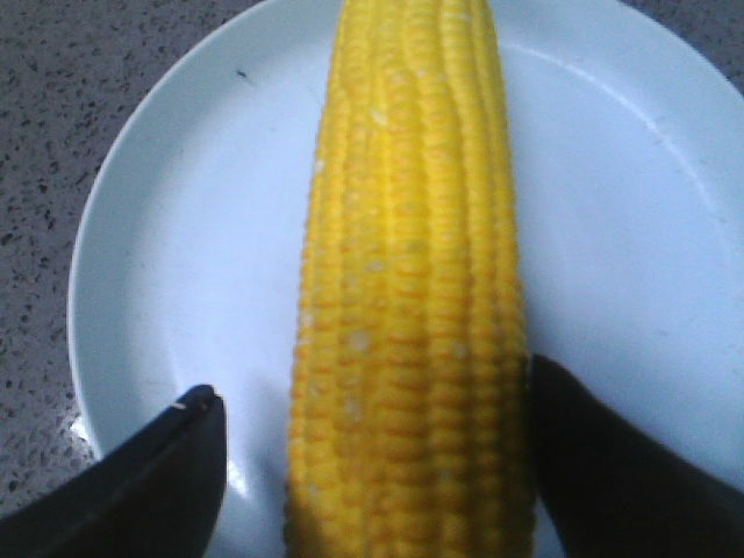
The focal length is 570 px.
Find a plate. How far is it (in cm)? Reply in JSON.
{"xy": [629, 124], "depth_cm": 17.1}
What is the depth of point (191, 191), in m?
0.165
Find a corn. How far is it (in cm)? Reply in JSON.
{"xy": [409, 459], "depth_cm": 10.0}
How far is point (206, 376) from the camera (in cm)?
15.0
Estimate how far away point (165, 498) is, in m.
0.087
